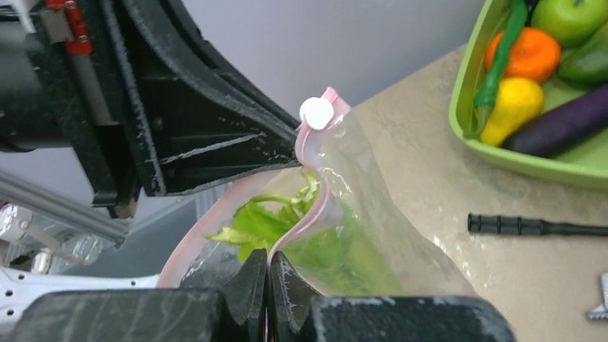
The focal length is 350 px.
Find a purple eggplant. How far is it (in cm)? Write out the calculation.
Position in the image: (576, 120)
Edges: (551, 109), (571, 148)
Size in pixels = sqrt((571 - 551)^2 + (148 - 109)^2) = 44 px
True size: about 4.9 cm
Distance = focal length * true size / size in pixels = 350 * 4.9 / 44 = 39.0 cm
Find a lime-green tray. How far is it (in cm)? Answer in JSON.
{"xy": [578, 168], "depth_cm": 33.2}
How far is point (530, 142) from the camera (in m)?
0.400
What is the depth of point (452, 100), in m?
0.433
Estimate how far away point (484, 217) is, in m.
0.417
